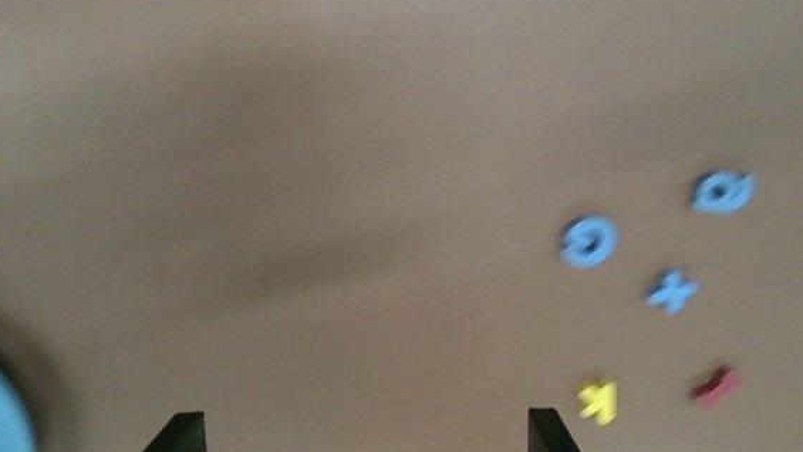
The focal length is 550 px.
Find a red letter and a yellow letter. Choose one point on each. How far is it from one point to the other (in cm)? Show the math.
Red letter: at (714, 383), depth ≈ 39.3 cm
Yellow letter: at (599, 401), depth ≈ 38.6 cm
Gap in the image plane ≈ 8.7 cm
Depth gap = 39.3 - 38.6 = 0.7 cm
Distance = sqrt(gap in the image plane^2 + depth gap^2) = sqrt(8.7^2 + 0.7^2) = 8.7 cm
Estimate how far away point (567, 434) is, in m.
0.131
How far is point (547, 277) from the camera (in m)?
0.358
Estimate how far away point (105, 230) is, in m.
0.325
